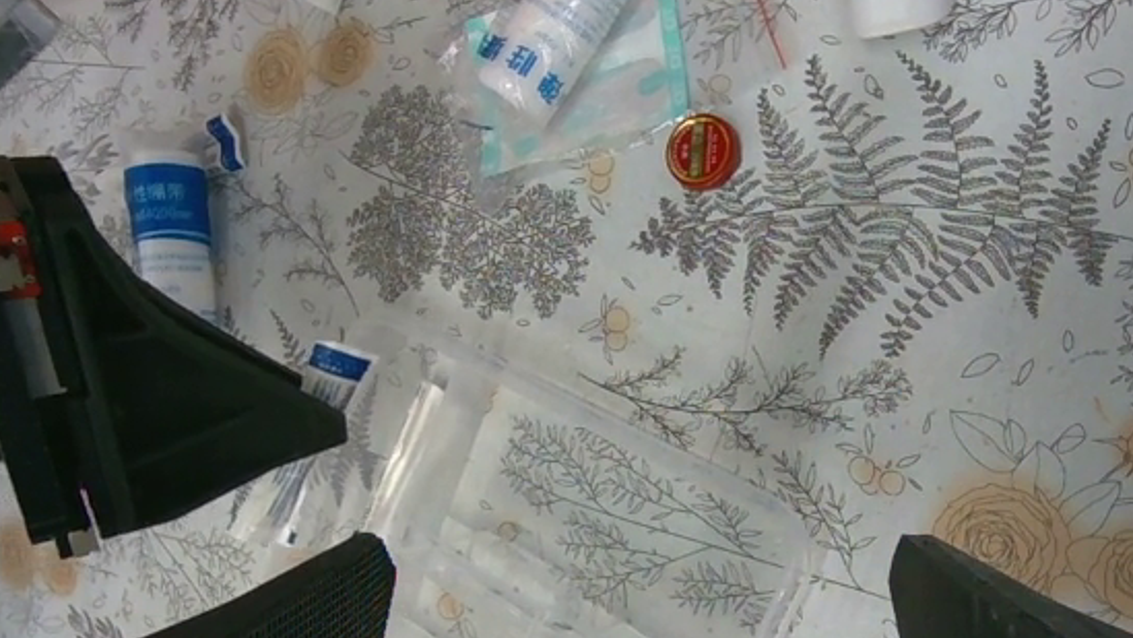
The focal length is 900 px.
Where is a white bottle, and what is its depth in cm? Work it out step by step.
Position in the image: (166, 174)
Opposite edges: (134, 240), (210, 233)
Size in pixels = sqrt((210 - 134)**2 + (240 - 233)**2) = 76 px
Real size ~ 3.2 cm
Depth = focal length * real size / size in pixels = 900 * 3.2 / 76 = 37.9 cm
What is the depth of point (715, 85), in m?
0.32
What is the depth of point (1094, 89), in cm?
26.7
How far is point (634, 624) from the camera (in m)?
0.33
